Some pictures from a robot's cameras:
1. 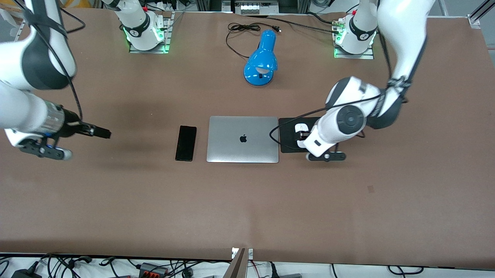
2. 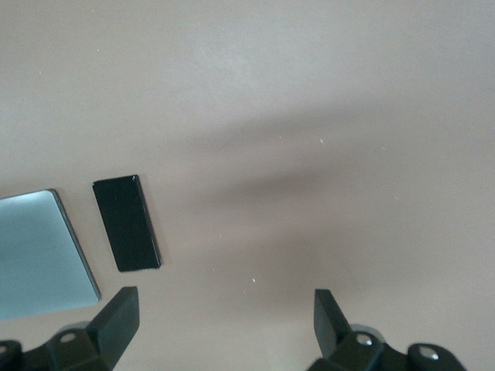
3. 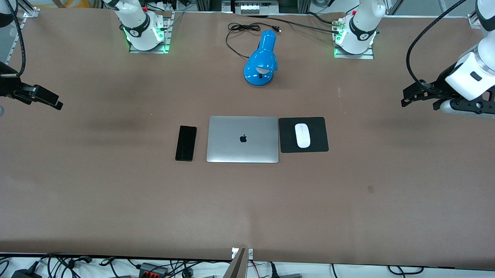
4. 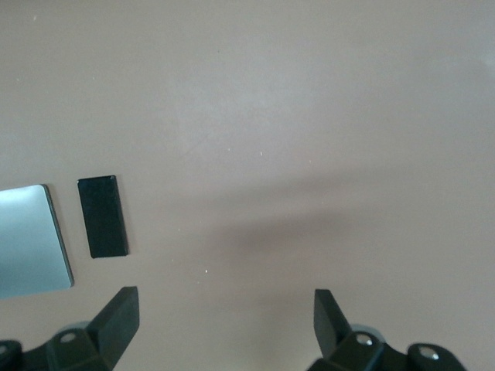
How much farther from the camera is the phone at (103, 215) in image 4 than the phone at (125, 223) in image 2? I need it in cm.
9.8cm.

